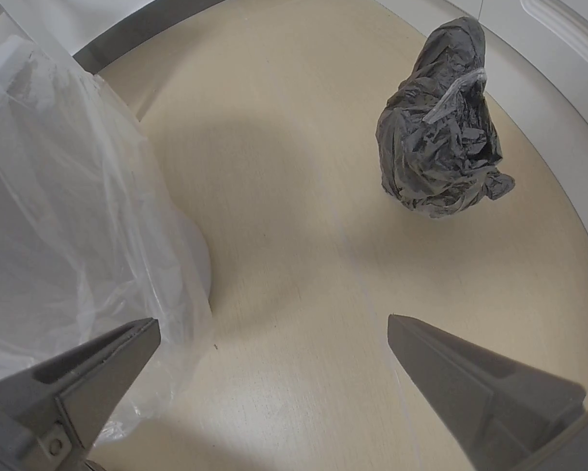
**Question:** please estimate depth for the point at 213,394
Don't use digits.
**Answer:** twenty-two centimetres

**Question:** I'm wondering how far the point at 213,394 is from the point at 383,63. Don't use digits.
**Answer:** forty-seven centimetres

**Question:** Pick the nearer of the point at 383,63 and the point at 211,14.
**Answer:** the point at 383,63

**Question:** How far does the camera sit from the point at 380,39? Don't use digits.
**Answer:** thirty-three centimetres

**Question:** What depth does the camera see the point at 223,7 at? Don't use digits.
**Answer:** forty-nine centimetres

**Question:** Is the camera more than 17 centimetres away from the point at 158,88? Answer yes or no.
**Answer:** yes

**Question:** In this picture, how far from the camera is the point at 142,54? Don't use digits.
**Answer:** forty-nine centimetres

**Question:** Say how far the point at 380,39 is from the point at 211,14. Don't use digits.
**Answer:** forty-seven centimetres

